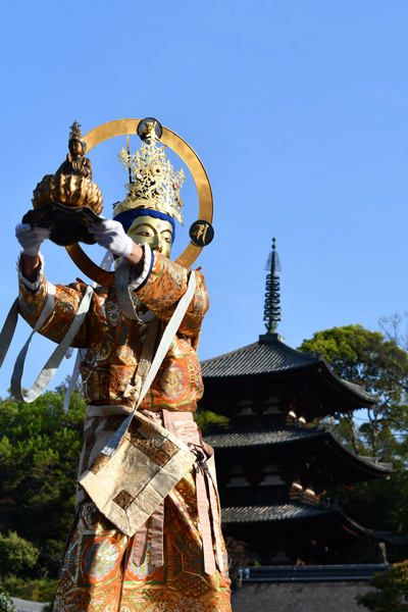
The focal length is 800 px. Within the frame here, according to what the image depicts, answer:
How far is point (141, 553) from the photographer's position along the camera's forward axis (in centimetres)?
414

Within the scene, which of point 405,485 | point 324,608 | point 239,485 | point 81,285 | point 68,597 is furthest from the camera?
point 405,485

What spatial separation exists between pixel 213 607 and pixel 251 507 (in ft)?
67.7

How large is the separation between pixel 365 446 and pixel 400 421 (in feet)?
7.82

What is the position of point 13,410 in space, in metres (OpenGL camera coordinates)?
(-8.38, -4.60, -35.44)

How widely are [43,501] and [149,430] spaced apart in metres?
26.3

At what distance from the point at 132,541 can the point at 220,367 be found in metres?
22.6

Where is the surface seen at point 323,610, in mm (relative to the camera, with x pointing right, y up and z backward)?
(2844, -7226, -19094)

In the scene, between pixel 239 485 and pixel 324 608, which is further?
pixel 239 485

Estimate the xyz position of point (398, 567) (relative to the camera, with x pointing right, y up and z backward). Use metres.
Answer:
(3.69, -4.96, -15.27)

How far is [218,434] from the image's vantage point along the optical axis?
1018 inches

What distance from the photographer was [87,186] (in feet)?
12.4

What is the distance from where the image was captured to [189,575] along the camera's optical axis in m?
4.16

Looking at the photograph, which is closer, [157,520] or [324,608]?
[157,520]

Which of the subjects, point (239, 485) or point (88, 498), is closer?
point (88, 498)

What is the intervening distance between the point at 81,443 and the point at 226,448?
349 inches

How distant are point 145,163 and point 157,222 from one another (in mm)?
455

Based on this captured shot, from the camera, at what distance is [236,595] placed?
20.5 meters

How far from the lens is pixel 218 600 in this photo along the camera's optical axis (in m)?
4.13

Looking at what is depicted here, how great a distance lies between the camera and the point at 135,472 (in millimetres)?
4262

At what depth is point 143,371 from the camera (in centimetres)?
442

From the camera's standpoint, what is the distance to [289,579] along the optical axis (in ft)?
67.2

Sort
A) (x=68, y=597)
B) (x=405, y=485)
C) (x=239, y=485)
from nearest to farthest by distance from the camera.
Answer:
(x=68, y=597), (x=239, y=485), (x=405, y=485)
